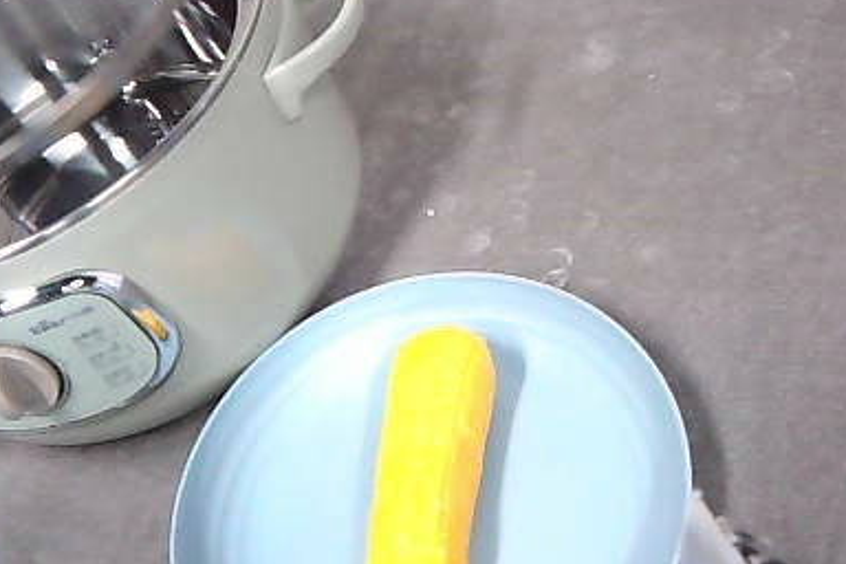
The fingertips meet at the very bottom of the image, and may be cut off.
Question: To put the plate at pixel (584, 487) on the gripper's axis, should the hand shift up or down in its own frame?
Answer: The gripper should go down.

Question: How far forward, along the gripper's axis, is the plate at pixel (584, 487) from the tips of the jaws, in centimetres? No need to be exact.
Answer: Looks like 21cm.

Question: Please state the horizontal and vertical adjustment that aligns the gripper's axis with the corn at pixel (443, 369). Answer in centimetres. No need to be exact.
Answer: It's 4cm right and 7cm down in the gripper's frame.

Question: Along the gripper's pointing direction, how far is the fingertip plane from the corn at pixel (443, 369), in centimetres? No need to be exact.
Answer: 23cm forward.

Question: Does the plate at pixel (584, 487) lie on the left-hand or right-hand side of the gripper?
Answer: Pretty sure it's right.

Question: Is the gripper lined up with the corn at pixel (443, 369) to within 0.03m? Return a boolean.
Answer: false

